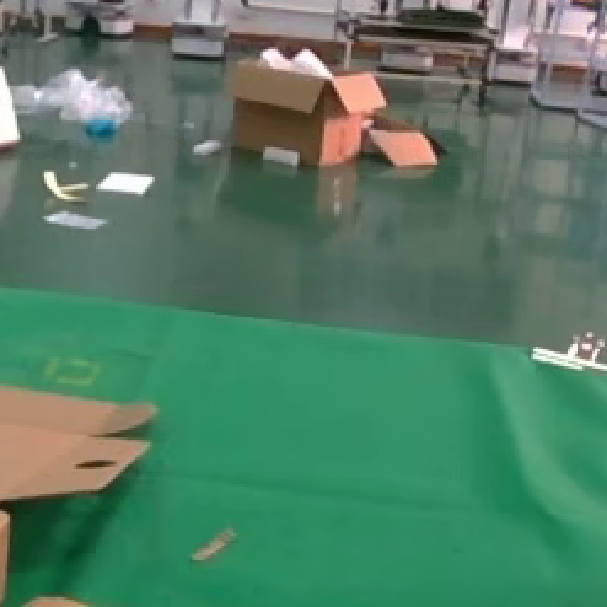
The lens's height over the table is 12.9 inches.
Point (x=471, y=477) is 0.0 inches above the table.
